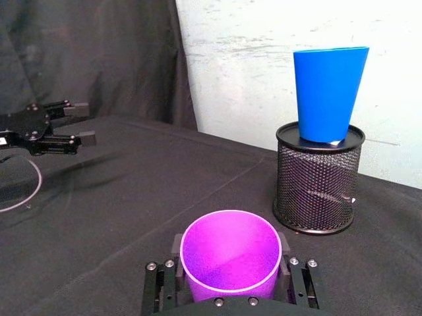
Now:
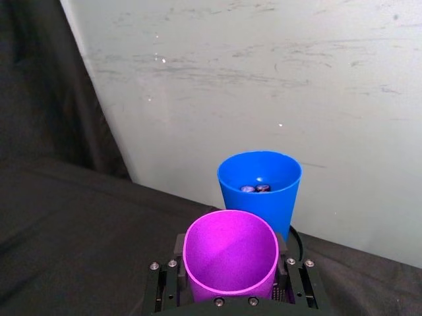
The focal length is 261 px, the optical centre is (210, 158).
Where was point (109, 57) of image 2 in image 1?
[196, 41]
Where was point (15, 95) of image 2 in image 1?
[121, 63]
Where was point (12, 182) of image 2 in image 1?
[109, 126]
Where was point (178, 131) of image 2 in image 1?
[248, 109]
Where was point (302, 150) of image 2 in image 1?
[372, 126]
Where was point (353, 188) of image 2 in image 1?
out of view
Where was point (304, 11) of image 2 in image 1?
out of view
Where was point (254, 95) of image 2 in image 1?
hidden
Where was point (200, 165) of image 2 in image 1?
[265, 143]
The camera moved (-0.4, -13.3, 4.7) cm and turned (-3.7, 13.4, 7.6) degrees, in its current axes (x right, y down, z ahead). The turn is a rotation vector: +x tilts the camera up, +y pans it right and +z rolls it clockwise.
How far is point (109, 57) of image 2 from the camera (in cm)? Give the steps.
Same point in image 1: (196, 41)
Lens distortion: small
Without the rotation = (196, 41) rotated by (3.7, -13.4, -7.6) degrees = (113, 21)
Shift in y = 21 - 57 = -36 px
Pixels from centre = 21 - 158 = -137 px
Depth = (focal length * move down - pixels from centre * move ahead) / shift = (261 * (-13.3) - (-137) * 4.7) / (-36) = (-3471.3 - (-643.9)) / (-36) = -2827.4 / (-36) = 78.5 cm
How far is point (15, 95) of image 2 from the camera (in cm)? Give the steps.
Same point in image 1: (121, 63)
Lens distortion: small
Without the rotation = (121, 63) rotated by (3.7, -13.4, -7.6) degrees = (26, 49)
Shift in y = 49 - 95 = -46 px
Pixels from centre = 49 - 158 = -109 px
Depth = (focal length * move down - pixels from centre * move ahead) / shift = (261 * (-13.3) - (-109) * 4.7) / (-46) = (-3471.3 - (-512.3)) / (-46) = -2959 / (-46) = 64.3 cm
